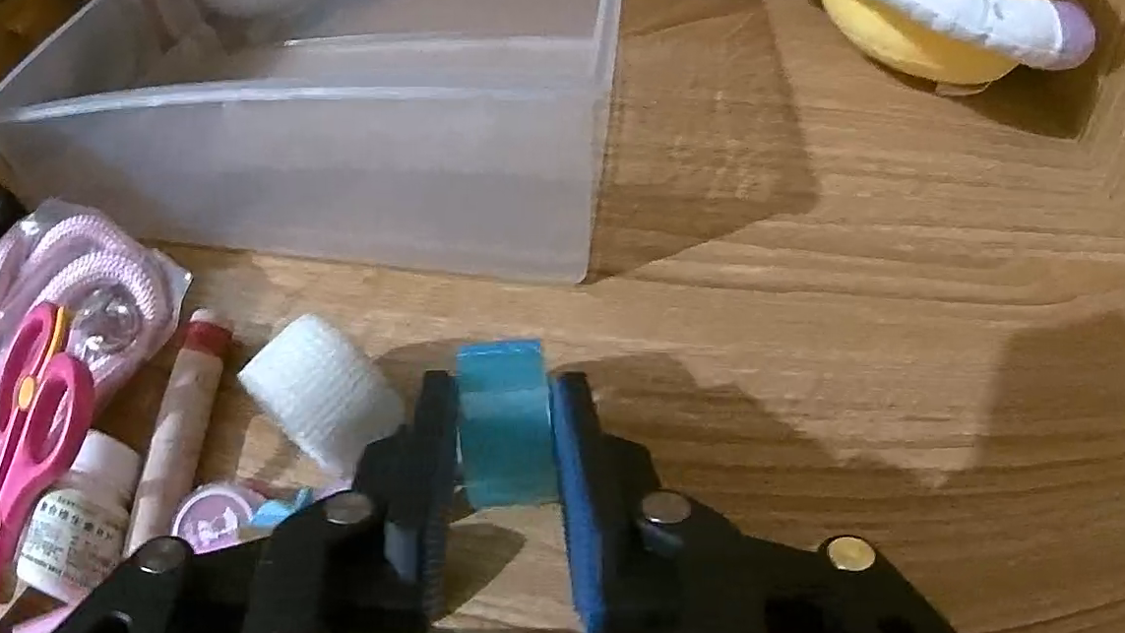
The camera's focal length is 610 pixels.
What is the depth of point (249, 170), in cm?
17.3
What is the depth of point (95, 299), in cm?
16.9
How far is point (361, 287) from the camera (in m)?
0.194
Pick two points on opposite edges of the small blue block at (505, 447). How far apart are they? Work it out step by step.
True size ≈ 3.4 cm
Edge pixels: (500, 341), (509, 506)
Size in the image = sqrt((509 - 500)^2 + (506 - 341)^2) = 165 px
